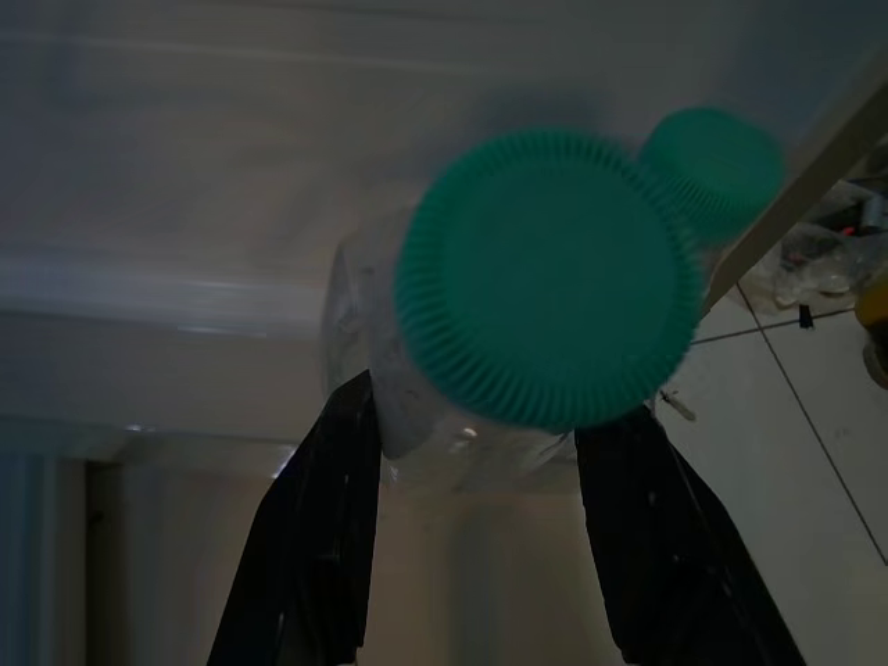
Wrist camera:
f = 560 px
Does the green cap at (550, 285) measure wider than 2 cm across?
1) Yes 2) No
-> 1)
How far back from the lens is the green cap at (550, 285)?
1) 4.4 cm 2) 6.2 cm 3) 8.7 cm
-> 2)
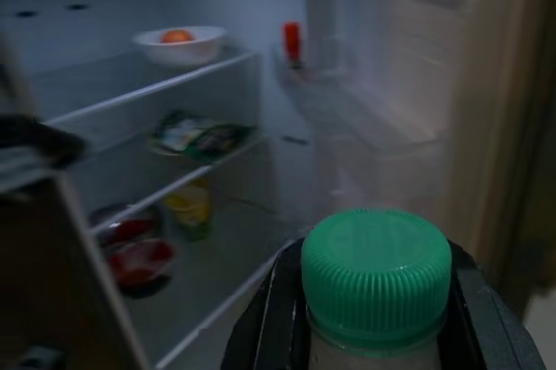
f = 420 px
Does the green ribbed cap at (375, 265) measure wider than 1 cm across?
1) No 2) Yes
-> 2)
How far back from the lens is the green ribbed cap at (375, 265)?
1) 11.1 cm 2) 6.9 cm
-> 2)
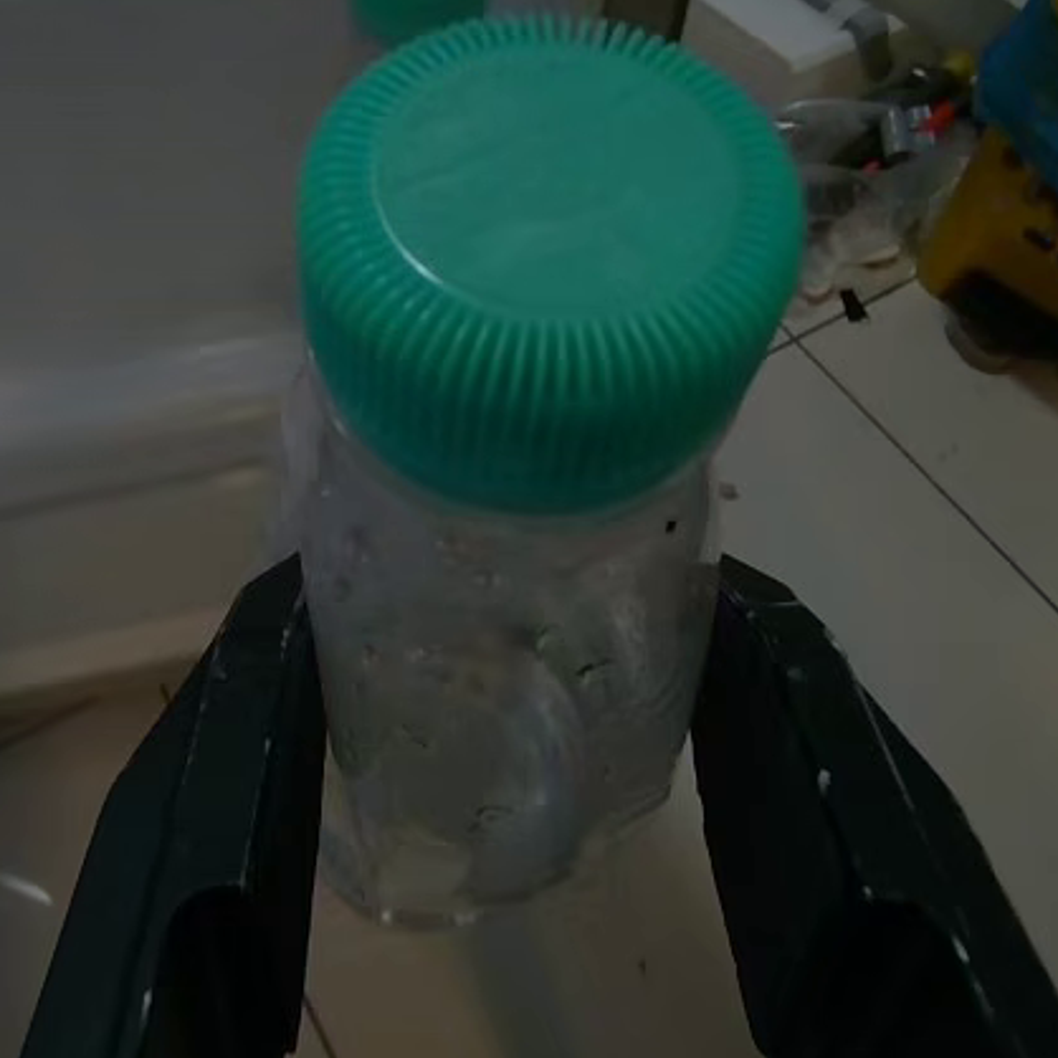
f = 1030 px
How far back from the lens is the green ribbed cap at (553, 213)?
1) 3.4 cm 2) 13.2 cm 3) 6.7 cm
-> 3)
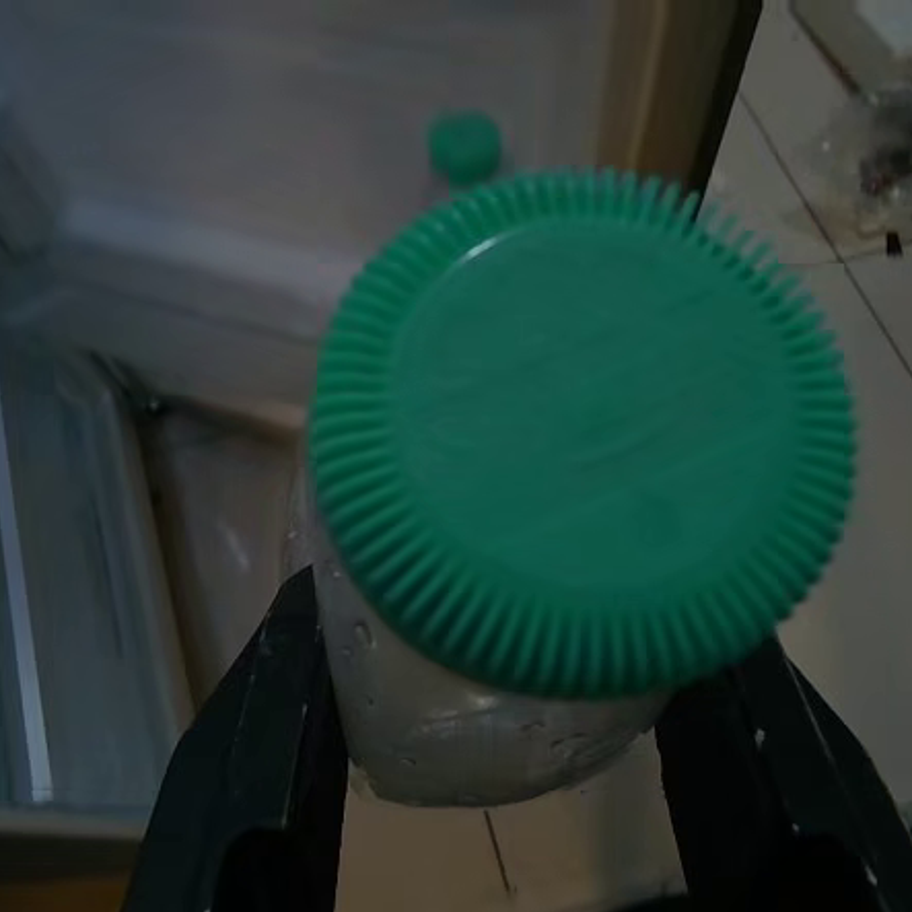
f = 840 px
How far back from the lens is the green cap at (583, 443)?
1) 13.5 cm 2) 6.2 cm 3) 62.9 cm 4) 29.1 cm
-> 2)
